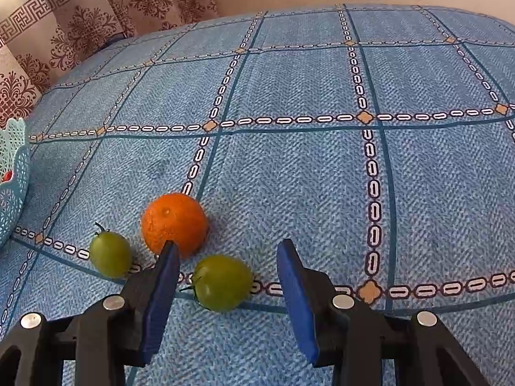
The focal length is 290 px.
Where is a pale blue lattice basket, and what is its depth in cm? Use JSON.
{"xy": [5, 151], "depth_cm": 29.4}
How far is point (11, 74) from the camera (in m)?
0.380
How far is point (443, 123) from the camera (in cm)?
17.0
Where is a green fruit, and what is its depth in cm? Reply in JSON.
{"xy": [109, 248], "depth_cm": 16.2}
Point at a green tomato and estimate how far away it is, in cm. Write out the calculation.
Position in the image: (221, 280)
Edge pixels: (193, 274), (249, 292)
Size in the image = sqrt((249 - 193)^2 + (292 - 274)^2) = 59 px
Real size: about 2.9 cm
Depth = focal length * real size / size in the image = 290 * 2.9 / 59 = 14.3 cm
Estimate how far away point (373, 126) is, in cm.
19.1
